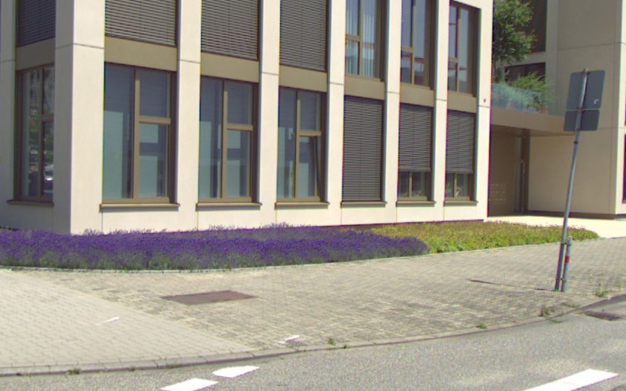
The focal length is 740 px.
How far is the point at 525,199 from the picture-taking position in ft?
129

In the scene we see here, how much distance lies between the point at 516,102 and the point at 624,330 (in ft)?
87.4

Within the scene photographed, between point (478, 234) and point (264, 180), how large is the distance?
5724 millimetres

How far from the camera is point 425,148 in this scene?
24.8 m

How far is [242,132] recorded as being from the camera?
19.7 meters

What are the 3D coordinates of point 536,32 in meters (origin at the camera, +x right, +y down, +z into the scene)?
(10.23, -7.38, 36.94)

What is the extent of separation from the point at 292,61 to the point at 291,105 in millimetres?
1216

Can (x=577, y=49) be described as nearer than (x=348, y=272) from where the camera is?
No

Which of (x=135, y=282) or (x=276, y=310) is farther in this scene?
(x=135, y=282)

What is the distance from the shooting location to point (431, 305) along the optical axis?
10.7 metres

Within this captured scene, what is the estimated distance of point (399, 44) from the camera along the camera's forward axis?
76.4 ft

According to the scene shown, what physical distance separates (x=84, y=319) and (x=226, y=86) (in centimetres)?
1090

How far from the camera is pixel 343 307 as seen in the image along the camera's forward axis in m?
9.98

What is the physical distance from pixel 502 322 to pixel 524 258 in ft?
24.3

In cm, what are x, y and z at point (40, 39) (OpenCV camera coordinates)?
(-610, -340, 1591)

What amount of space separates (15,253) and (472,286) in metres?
7.47

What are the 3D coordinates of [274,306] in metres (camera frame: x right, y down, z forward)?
(-0.51, 1.38, 9.57)

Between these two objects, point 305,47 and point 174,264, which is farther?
point 305,47

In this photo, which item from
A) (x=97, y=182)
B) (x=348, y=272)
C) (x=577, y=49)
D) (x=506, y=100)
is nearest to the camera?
(x=348, y=272)

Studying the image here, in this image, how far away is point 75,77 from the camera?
14.8 metres

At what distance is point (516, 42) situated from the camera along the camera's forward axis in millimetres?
36846

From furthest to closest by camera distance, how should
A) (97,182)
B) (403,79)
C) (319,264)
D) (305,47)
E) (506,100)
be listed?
1. (506,100)
2. (403,79)
3. (305,47)
4. (97,182)
5. (319,264)

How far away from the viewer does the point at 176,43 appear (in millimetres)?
16851
